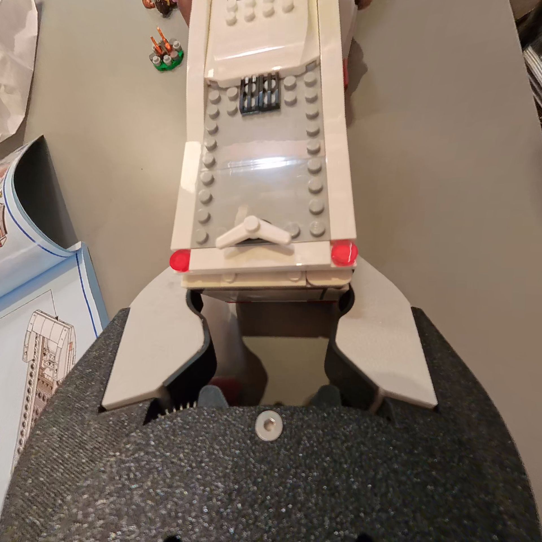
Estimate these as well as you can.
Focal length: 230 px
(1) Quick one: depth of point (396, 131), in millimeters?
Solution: Point (396, 131) sits about 165 millimeters away.
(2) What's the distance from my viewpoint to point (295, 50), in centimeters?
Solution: Estimated at 9 centimeters.
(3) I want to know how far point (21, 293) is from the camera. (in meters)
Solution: 0.17 meters, roughly.
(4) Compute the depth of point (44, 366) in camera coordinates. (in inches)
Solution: Maybe 6 inches.
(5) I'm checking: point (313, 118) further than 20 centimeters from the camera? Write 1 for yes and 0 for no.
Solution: 0
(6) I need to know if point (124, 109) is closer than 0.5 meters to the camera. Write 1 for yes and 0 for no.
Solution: 1
